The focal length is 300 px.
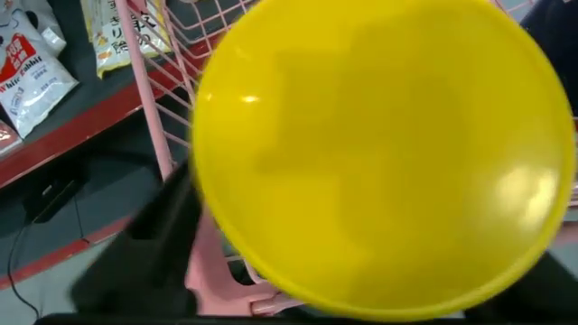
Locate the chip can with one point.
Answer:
(379, 154)

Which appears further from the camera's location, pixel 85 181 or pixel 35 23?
pixel 85 181

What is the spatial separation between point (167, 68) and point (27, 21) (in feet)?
0.800

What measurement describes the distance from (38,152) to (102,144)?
0.437m

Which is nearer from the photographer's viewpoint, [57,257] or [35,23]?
[35,23]

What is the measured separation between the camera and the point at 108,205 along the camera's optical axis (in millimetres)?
897

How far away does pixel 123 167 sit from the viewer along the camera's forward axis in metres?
0.892

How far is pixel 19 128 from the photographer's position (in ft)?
1.588

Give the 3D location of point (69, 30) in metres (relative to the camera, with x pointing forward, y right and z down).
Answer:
(0.488, -0.356, -0.228)

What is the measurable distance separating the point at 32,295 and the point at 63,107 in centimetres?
93.6

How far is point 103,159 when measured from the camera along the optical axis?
91.5 centimetres

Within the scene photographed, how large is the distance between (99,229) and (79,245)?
11.3 centimetres

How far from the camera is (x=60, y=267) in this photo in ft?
3.310

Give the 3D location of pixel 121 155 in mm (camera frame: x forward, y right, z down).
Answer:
(896, -493, -35)

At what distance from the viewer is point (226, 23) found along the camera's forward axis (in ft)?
1.259

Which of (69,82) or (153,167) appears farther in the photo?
(153,167)

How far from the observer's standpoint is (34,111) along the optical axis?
47.3cm

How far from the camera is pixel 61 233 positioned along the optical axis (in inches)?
36.83
